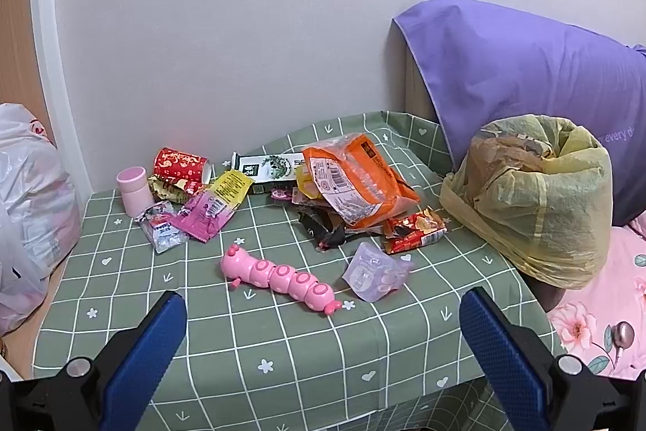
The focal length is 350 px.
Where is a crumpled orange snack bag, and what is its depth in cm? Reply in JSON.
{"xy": [354, 184], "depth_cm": 49.2}
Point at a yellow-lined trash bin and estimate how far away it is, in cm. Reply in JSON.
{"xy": [535, 201], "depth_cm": 33.8}
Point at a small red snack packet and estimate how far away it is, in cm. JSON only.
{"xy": [412, 229], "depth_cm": 42.7}
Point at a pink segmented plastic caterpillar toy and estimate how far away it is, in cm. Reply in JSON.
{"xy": [280, 278], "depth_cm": 36.3}
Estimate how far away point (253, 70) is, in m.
0.547
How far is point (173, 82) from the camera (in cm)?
51.4
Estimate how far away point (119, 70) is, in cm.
47.3
